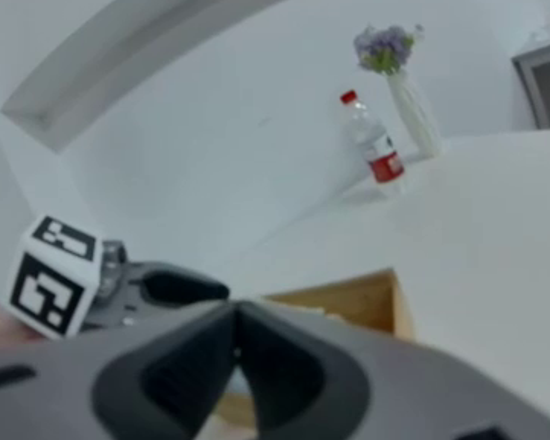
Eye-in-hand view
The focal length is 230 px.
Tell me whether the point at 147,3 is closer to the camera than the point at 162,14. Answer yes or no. Yes.
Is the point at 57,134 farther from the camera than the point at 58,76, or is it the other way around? The point at 57,134.
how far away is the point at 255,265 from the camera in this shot 549 mm.
